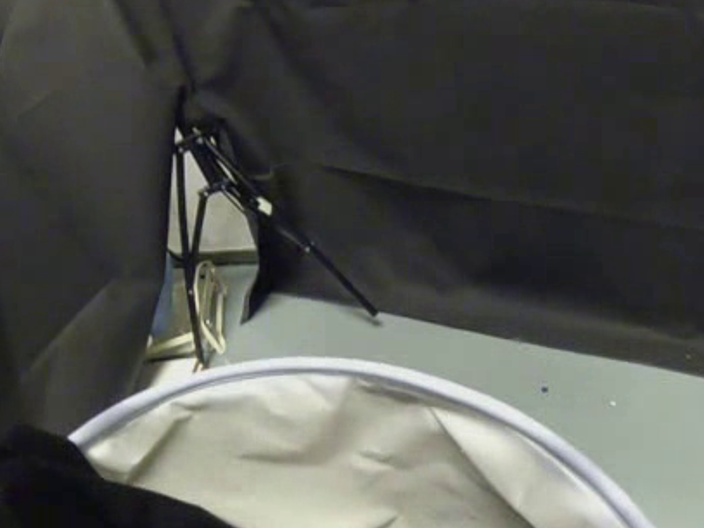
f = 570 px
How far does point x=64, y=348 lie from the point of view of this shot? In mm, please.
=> 849
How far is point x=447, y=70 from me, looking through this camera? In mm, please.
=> 688
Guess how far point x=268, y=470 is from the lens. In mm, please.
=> 342
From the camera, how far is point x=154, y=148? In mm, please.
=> 875
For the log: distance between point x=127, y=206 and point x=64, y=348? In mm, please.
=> 282
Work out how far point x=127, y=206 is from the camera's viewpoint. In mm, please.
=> 882
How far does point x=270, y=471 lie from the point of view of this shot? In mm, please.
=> 342
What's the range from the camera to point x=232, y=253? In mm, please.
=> 1143
